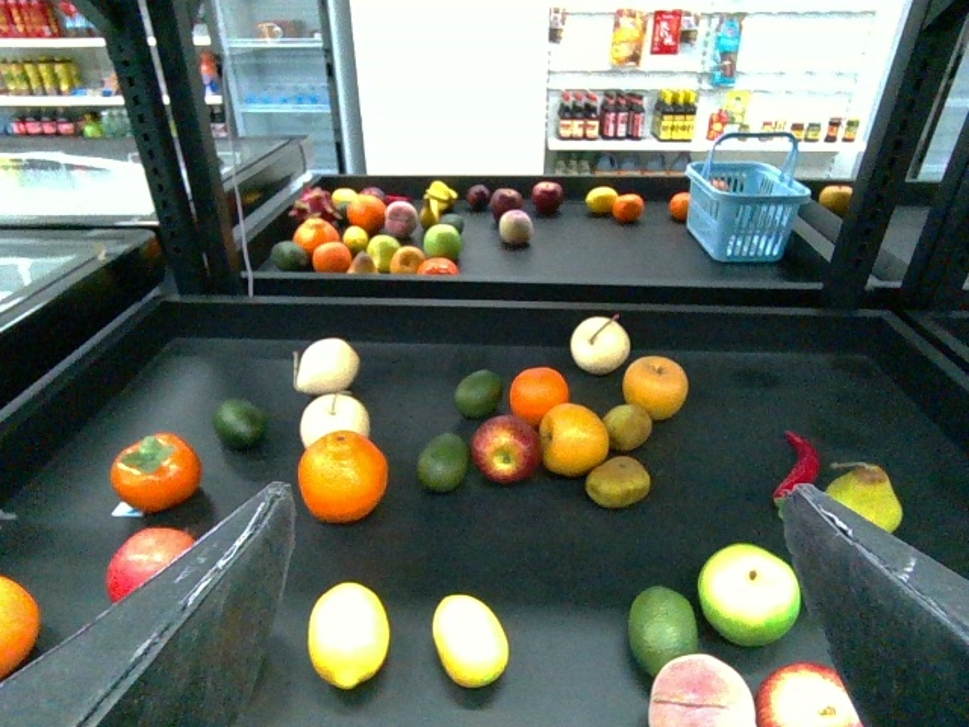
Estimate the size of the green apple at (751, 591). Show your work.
Actual size ≈ 8.4 cm
Opposite edges: (714, 629), (782, 561)
Apparent size = √((782 - 714)² + (629 - 561)²) = 96 px
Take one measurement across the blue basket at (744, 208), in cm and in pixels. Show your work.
Actual size ≈ 26.1 cm
Opposite edges: (691, 197), (809, 197)
Apparent size = 809 - 691 = 118 px
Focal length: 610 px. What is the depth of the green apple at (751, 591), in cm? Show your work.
Distance = focal length · actual size / apparent size = 610 · 8.4 / 96 = 53.4 cm
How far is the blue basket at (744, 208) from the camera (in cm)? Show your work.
Distance = focal length · actual size / apparent size = 610 · 26.1 / 118 = 134.9 cm
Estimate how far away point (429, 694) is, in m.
0.498
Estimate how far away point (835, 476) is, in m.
0.716
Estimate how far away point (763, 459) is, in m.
0.740
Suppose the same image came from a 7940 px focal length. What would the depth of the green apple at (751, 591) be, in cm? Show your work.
Distance = focal length · actual size / apparent size = 7940 · 8.4 / 96 = 694.8 cm
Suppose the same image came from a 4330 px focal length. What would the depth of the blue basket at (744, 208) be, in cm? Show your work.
Distance = focal length · actual size / apparent size = 4330 · 26.1 / 118 = 957.7 cm
